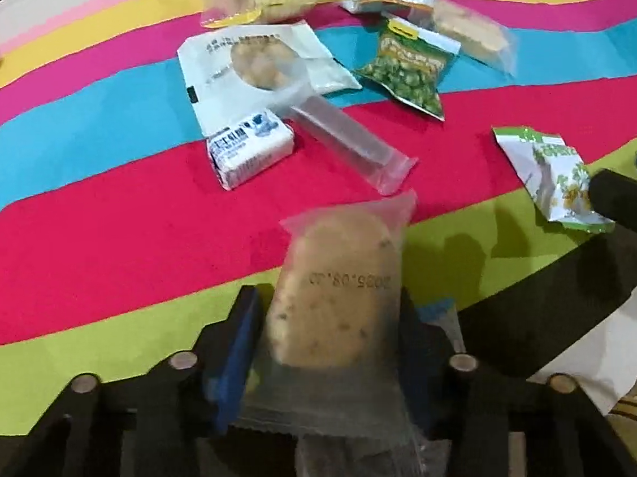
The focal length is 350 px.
Input: With pixel rows counted downward from the top edge, which has the larger row number, the white cookie pouch or the small wrapped block at 250,149?
Output: The small wrapped block
Input: Which side of the photo, top or bottom, should a crop start from so that the small wrapped block at 250,149 disappears before the white cookie pouch?
Output: Bottom
